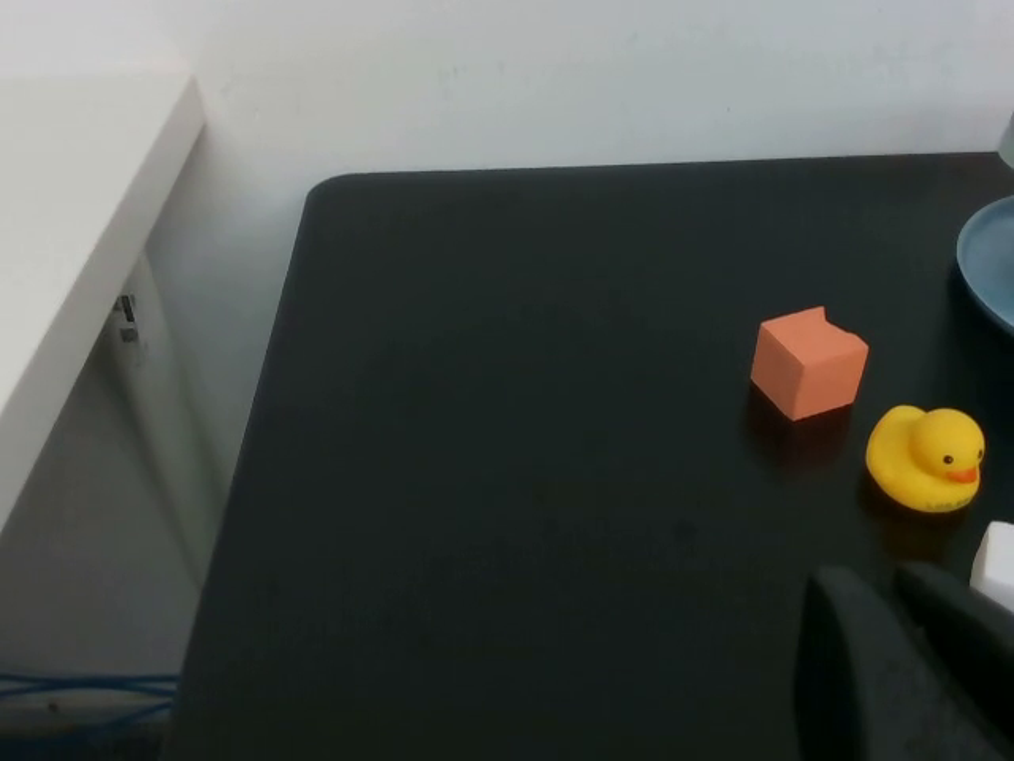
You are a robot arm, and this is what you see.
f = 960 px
Prompt: I'm curious how wide the orange cube is.
[A] 3.7cm
[B] 6.1cm
Response: [B]

Prompt: Let me know the depth of the orange cube.
[A] 47.2cm
[B] 11.6cm
[C] 95.1cm
[D] 23.4cm
Response: [A]

Prompt: If I'm looking through this camera, how far away is the yellow duck?
[A] 10.3cm
[B] 43.3cm
[C] 21.2cm
[D] 5.1cm
Response: [B]

